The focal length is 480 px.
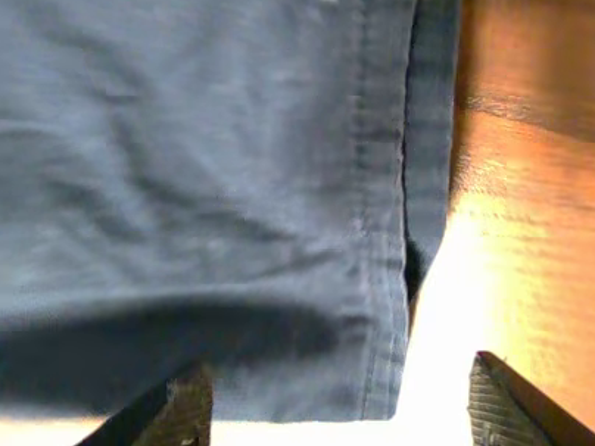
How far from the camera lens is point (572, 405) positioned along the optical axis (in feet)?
0.477

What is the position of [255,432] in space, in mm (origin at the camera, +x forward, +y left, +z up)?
(193, 16, -83)

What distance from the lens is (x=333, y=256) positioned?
147 mm

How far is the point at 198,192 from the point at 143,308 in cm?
5.5

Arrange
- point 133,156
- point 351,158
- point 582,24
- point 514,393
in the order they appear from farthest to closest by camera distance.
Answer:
point 133,156, point 351,158, point 582,24, point 514,393

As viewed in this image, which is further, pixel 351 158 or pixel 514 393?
pixel 351 158

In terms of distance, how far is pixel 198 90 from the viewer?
140 mm

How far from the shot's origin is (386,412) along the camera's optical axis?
16.7 centimetres

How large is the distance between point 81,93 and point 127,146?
0.021 metres

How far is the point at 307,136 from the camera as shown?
134 mm

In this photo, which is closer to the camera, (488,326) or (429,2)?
(429,2)

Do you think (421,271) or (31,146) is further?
(31,146)

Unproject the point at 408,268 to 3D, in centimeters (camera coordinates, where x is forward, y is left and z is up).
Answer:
(14.2, -3.4, -1.4)

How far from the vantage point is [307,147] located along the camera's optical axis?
0.443ft

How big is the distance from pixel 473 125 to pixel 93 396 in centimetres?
18.0

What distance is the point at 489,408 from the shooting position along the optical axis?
0.254 ft

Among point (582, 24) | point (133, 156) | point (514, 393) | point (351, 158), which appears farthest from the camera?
point (133, 156)

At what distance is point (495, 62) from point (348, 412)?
4.94 inches

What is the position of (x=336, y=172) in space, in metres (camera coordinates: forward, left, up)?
(0.135, -0.011, 0.014)

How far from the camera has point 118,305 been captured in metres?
0.181

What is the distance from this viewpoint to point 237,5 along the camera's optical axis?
0.418 ft

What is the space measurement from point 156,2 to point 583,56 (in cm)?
11.2

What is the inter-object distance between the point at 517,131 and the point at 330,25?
0.182 feet
